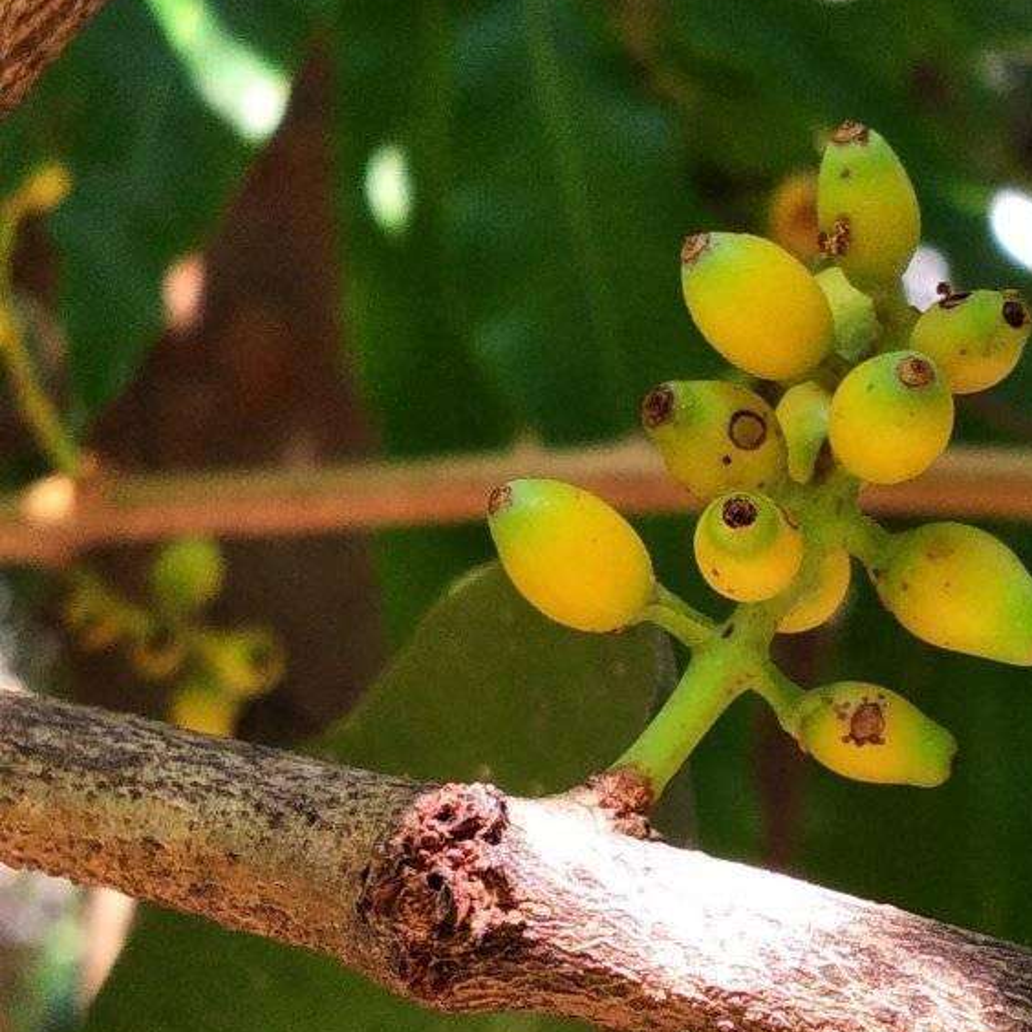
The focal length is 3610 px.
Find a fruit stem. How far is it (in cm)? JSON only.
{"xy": [701, 696], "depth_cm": 18.1}
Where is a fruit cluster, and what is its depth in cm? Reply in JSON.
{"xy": [800, 476], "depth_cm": 19.3}
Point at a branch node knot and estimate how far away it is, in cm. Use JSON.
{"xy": [441, 892], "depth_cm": 15.9}
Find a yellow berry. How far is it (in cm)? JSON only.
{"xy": [968, 595], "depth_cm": 19.2}
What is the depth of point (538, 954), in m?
0.16
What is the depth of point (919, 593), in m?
0.19
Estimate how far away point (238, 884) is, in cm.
16.6
